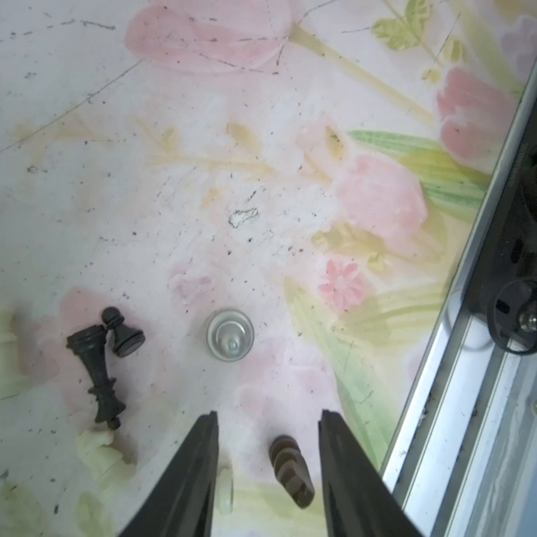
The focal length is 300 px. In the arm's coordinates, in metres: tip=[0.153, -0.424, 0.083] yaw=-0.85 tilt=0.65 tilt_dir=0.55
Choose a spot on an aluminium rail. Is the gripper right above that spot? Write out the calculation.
Aluminium rail: at (450, 372)
Going straight down, the gripper lands at: (252, 382)
Error right in the image ≈ 0.121 m
Error up in the image ≈ 0.001 m
Image right, in the arm's axes = (cos(yaw), sin(yaw)) = (cos(-0.85), sin(-0.85)) = (0.660, -0.751)
Image up, in the arm's axes = (-sin(yaw), cos(yaw)) = (0.751, 0.660)
Move = error right × image right + error up × image up = 0.121 × (0.660, -0.751) + 0.001 × (0.751, 0.660) = (0.081, -0.090) m
Goal = tip + move = (0.153, -0.424) + (0.081, -0.090) = (0.234, -0.514) m
Distance to move = √(0.081² + (-0.090)²) = 0.121 m
Lined up (within 0.02 m)? 0.121 ≥ 0.02, so no
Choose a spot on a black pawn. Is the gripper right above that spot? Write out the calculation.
Black pawn: at (122, 332)
Going straight down, the gripper lands at: (252, 382)
Error right in the image ≈ -0.067 m
Error up in the image ≈ 0.027 m
Image right, in the arm's axes = (cos(yaw), sin(yaw)) = (cos(-0.85), sin(-0.85)) = (0.660, -0.751)
Image up, in the arm's axes = (-sin(yaw), cos(yaw)) = (0.751, 0.660)
Move = error right × image right + error up × image up = -0.067 × (0.660, -0.751) + 0.027 × (0.751, 0.660) = (-0.024, 0.068) m
Goal = tip + move = (0.153, -0.424) + (-0.024, 0.068) = (0.129, -0.356) m
Distance to move = √((-0.024)² + 0.068²) = 0.072 m
Lined up (within 0.02 m)? 0.072 ≥ 0.02, so no
